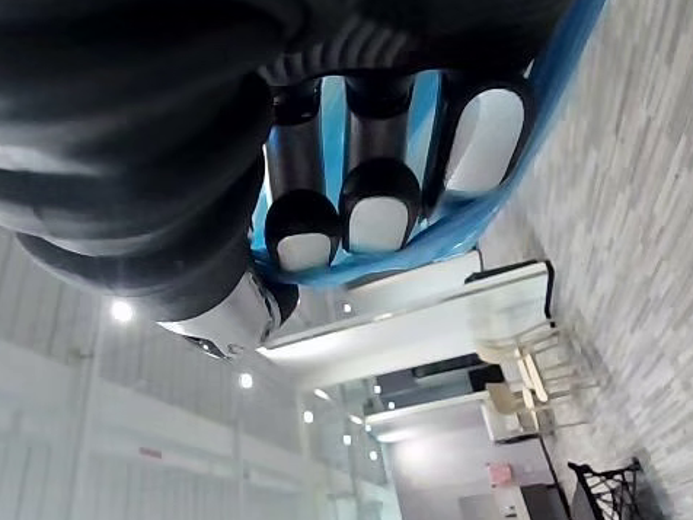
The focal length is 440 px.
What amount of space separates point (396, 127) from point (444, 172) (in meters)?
0.017

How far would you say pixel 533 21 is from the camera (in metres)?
0.079

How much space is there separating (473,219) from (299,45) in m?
0.080

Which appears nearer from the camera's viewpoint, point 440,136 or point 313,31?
point 313,31

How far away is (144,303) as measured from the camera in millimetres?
85

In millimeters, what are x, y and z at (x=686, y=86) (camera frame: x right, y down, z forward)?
(940, -477, 1360)

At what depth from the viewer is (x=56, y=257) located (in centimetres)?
7.0

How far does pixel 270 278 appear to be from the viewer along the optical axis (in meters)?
0.120

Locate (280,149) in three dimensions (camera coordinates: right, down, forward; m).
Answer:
(-0.017, -0.028, 0.114)

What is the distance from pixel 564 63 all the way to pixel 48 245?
0.361ft

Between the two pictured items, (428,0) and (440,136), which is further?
(440,136)

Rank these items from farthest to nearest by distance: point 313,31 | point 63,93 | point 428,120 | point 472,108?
point 428,120
point 472,108
point 313,31
point 63,93

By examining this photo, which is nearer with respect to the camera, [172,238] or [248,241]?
[172,238]

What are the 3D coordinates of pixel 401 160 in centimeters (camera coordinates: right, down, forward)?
(1.4, -2.6, 12.1)

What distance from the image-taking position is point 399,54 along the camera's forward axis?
78 millimetres

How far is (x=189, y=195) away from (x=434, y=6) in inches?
1.82

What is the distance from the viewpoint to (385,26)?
0.072 m

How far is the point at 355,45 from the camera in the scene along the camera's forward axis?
7.3 centimetres

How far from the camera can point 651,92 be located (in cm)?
152.5

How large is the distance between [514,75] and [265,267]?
71 mm

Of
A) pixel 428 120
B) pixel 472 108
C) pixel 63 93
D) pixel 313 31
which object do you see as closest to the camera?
pixel 63 93

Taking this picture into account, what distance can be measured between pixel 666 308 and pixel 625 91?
0.799 meters

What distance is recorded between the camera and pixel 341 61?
0.076m
